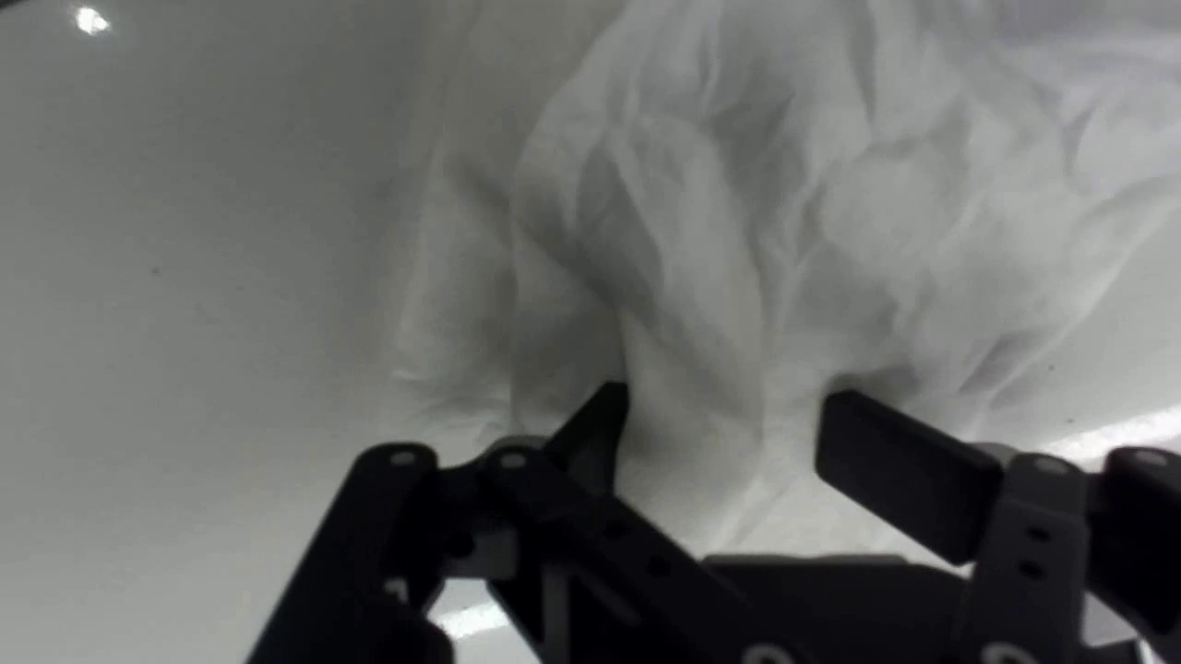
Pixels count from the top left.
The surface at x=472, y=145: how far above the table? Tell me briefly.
Its height is 0.0cm.
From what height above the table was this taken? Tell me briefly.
It's 15.6cm up.
